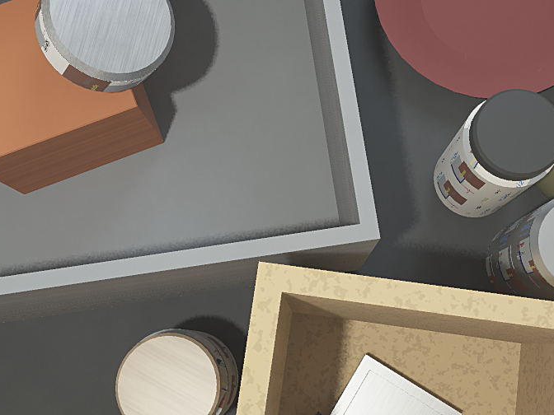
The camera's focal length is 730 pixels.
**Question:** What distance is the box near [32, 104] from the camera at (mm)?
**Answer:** The camera is separated from the box near [32, 104] by 498 mm.

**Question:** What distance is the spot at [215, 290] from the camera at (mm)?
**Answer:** The camera is separated from the spot at [215, 290] by 558 mm.

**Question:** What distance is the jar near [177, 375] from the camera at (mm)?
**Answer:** The camera is separated from the jar near [177, 375] by 459 mm.

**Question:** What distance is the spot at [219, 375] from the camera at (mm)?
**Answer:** The camera is separated from the spot at [219, 375] by 462 mm.

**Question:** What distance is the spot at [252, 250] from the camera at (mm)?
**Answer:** The camera is separated from the spot at [252, 250] by 398 mm.

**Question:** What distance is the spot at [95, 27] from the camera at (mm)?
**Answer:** The camera is separated from the spot at [95, 27] by 458 mm.

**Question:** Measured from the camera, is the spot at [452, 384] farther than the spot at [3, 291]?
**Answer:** yes

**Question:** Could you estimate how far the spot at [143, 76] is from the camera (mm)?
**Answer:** Measured from the camera, the spot at [143, 76] is 475 mm away.

